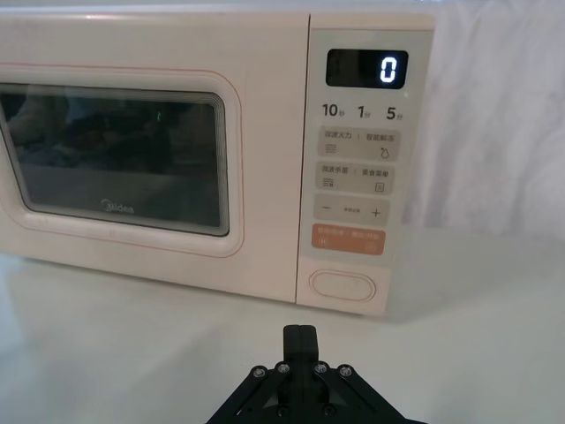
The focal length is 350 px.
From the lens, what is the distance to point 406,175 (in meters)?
0.256

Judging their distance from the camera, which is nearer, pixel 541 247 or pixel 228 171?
pixel 228 171

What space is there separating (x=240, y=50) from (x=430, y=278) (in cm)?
31.6

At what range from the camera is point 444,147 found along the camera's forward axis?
53.6 centimetres

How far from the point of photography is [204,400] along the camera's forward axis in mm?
245

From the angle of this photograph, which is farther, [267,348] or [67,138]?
[67,138]

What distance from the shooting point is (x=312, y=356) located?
0.146 m

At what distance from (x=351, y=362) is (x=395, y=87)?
0.213 m

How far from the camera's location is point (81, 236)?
1.163ft

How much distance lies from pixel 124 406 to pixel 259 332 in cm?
11.8

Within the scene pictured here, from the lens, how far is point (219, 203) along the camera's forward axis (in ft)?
1.006

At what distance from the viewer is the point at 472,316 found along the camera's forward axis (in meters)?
0.340

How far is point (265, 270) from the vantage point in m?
0.319

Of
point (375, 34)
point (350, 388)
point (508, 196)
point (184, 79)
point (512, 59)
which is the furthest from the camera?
point (508, 196)

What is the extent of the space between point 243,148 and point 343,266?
0.426ft

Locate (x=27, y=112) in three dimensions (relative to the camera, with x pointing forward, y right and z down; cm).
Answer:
(31.1, -23.2, -9.5)

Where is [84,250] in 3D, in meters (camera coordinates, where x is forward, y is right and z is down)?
(0.362, -0.211, 0.034)

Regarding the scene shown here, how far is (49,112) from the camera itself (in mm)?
306

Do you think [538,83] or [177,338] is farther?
[538,83]

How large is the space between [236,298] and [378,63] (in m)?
0.249

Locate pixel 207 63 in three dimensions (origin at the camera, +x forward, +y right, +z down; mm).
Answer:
(255, -57, -114)

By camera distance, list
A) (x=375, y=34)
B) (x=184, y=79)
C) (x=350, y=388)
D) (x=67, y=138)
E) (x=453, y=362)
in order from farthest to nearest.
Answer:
(x=67, y=138) > (x=453, y=362) > (x=184, y=79) > (x=375, y=34) > (x=350, y=388)

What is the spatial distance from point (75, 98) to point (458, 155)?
0.510 meters
